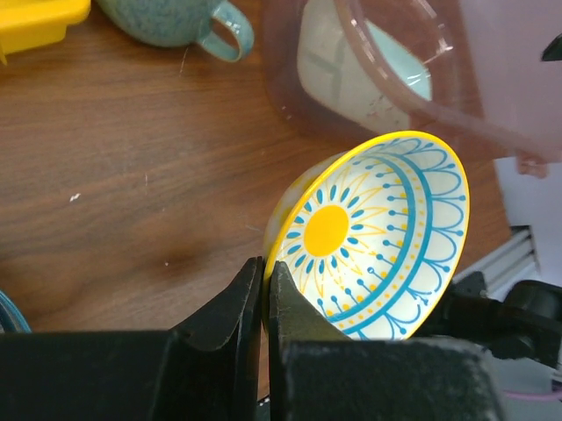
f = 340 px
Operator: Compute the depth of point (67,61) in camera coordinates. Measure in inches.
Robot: 10.5 in.
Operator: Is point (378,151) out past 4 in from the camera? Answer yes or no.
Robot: yes
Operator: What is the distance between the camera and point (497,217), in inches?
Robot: I'd say 23.6 in.
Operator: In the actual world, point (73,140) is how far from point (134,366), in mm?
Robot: Roughly 279 mm.
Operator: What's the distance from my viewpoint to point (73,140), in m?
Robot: I'd say 0.265 m.
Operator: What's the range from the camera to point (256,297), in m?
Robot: 0.108 m or so.
